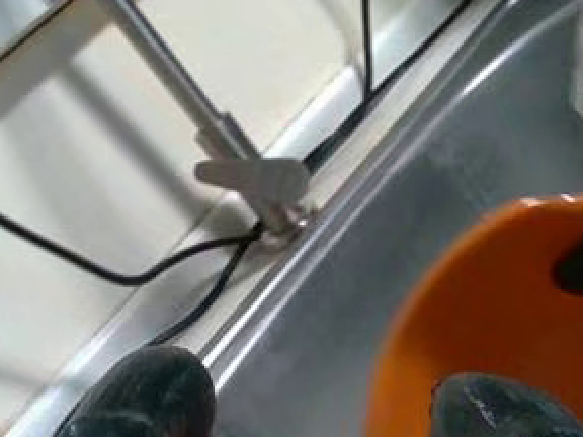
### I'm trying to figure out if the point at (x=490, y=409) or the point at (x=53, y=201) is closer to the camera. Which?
point at (x=490, y=409)

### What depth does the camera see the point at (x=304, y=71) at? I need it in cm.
65.6

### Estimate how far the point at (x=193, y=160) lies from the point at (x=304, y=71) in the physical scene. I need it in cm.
12.5

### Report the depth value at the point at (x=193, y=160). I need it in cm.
59.0

